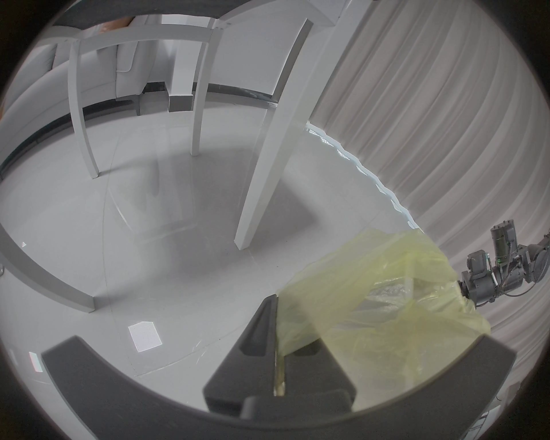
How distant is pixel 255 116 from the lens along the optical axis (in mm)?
955

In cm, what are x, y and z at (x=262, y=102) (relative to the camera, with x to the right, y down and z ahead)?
(-15.5, -136.1, 141.9)

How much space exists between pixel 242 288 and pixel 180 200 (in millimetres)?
257

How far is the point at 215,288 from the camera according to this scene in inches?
9.69

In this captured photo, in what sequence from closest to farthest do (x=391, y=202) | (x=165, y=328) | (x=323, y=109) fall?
(x=165, y=328) → (x=391, y=202) → (x=323, y=109)

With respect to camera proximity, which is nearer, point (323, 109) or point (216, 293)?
point (216, 293)

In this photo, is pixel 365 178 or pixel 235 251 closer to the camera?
pixel 235 251

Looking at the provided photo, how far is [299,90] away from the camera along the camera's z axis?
0.101m

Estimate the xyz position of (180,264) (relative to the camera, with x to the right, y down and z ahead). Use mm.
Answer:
(-181, 82, 246)

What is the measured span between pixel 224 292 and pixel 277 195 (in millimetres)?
323

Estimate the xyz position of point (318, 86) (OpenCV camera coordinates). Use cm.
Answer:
(3.8, -12.0, 10.1)

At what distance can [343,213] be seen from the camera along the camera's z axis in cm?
55.4

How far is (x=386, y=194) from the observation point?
1.003m

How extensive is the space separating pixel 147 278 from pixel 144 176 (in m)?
0.292

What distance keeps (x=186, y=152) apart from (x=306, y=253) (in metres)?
0.511

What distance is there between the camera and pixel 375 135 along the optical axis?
95.1 cm

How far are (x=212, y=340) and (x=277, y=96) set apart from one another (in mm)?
2170

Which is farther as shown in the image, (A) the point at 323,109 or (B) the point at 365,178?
(A) the point at 323,109

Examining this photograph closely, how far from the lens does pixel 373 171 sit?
1.056m

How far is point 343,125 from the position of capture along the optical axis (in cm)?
111.3

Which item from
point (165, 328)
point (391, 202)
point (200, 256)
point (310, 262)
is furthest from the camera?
point (391, 202)

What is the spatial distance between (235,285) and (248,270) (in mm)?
41

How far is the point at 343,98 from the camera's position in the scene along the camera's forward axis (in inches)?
39.88
